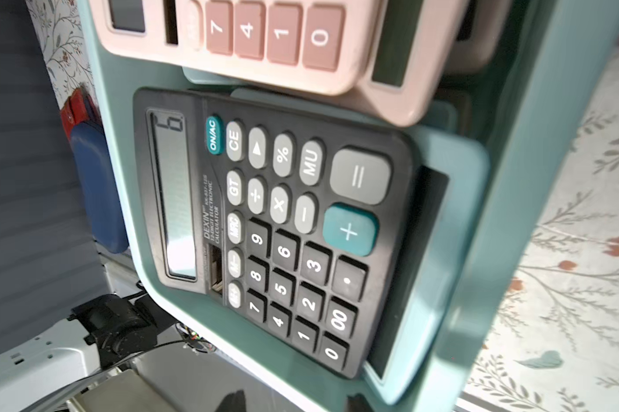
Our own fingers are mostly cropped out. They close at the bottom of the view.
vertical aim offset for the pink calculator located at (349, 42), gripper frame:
0.099 m up
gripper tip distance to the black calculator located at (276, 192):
0.086 m
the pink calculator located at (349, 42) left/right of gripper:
right
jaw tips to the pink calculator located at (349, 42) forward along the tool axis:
0.056 m
